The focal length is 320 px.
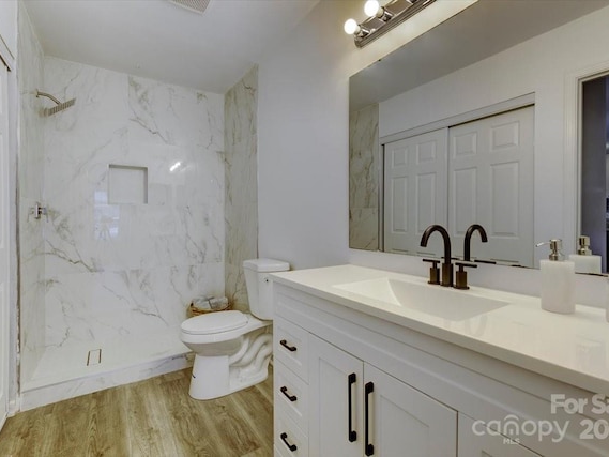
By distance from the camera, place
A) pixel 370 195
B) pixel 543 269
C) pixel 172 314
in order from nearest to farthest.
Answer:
pixel 543 269
pixel 370 195
pixel 172 314

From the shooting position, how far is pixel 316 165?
198 centimetres

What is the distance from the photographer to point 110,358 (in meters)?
2.48

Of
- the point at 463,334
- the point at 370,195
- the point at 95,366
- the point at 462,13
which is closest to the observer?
the point at 463,334

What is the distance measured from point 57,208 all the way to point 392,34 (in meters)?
2.84

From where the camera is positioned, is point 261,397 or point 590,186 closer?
point 590,186

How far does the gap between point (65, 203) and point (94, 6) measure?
1536 mm

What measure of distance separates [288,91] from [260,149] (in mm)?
566

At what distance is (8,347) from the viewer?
5.98ft

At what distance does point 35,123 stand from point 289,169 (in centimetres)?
184

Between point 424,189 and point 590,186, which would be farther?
point 424,189

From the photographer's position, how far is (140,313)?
3.03 m

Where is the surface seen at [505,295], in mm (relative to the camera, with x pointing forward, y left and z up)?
(1001, -657, -219)

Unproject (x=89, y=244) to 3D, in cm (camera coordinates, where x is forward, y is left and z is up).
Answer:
(284, 186, -14)

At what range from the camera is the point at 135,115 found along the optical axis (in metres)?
2.99

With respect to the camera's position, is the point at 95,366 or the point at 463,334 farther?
the point at 95,366

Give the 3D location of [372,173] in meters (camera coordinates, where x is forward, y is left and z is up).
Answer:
(1.60, -0.35, 0.28)

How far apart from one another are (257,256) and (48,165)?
185 centimetres

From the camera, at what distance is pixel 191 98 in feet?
10.7

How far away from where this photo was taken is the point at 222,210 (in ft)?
11.3

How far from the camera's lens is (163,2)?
193cm

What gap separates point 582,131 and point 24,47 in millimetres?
2906

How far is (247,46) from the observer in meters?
2.42
